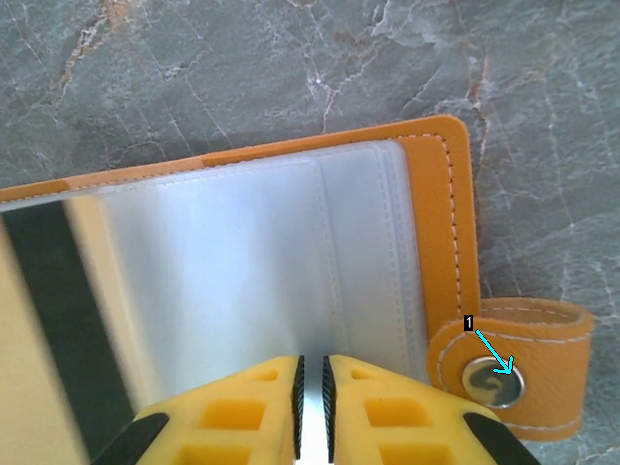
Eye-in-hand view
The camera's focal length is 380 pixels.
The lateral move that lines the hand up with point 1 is four centimetres to the right.
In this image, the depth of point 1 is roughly seven centimetres.
